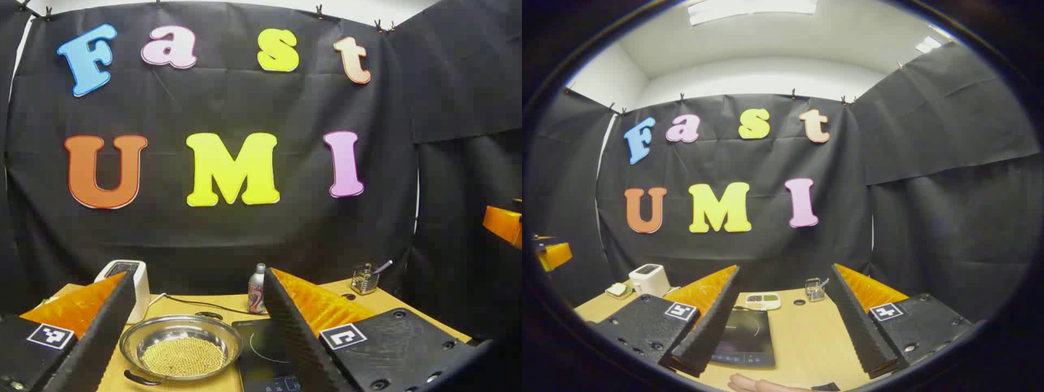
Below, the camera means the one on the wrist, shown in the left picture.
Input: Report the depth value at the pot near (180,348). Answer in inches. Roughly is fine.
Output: 19 inches
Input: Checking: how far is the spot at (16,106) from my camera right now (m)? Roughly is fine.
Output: 0.58 meters
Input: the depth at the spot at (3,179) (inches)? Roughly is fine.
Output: 22 inches
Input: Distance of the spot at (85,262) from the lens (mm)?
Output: 750 millimeters
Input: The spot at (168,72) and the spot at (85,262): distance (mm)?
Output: 865 millimeters
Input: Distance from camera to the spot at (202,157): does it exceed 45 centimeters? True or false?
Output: true
